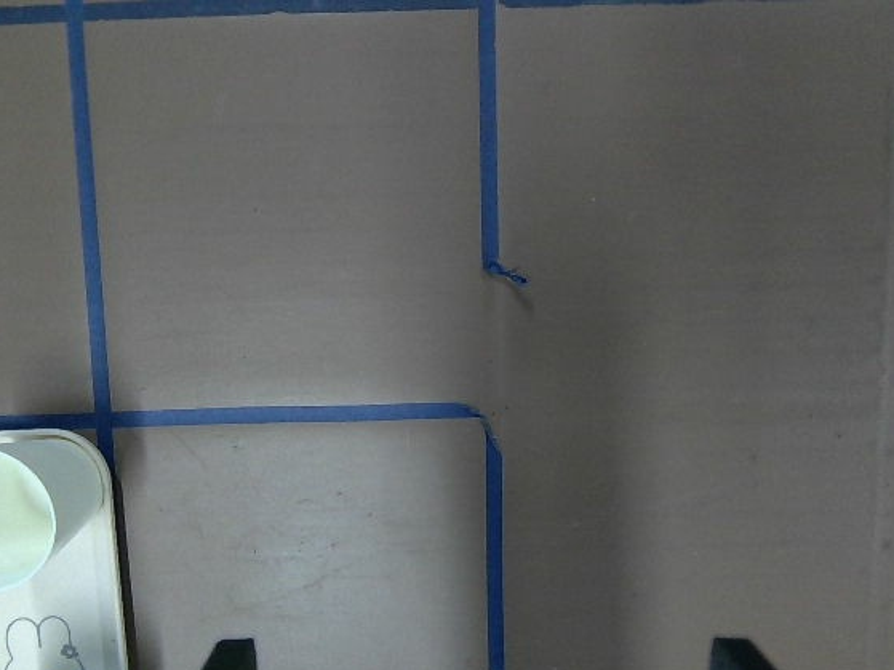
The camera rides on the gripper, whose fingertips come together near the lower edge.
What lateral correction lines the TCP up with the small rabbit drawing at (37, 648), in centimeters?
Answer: left by 27 centimeters
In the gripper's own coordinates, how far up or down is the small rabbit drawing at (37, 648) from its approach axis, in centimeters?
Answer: down by 15 centimeters
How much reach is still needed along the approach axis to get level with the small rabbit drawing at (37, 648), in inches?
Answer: 12 inches
